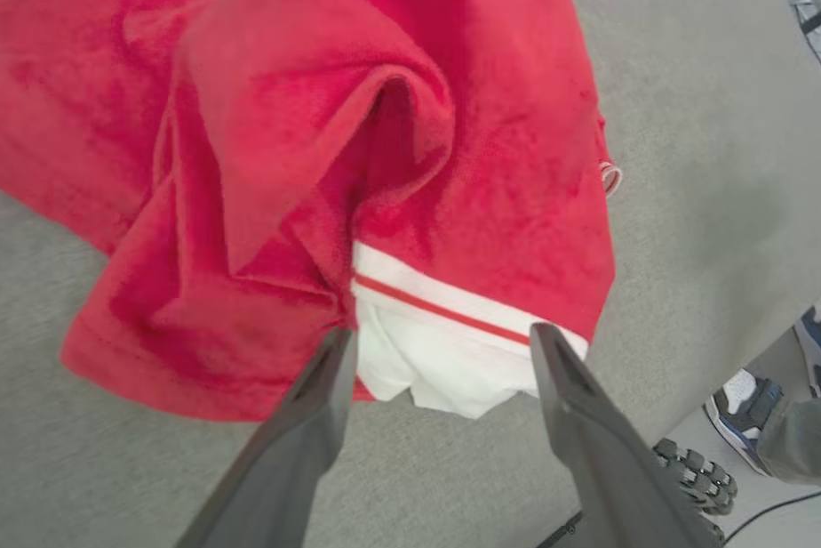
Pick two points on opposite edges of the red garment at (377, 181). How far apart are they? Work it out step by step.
Actual size ≈ 22.1 cm
Endpoints: (23, 202), (598, 169)
Size in the image = sqrt((598 - 23)^2 + (202 - 169)^2) = 576 px
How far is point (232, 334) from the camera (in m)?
0.161
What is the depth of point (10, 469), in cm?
14.6
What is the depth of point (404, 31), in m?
0.113
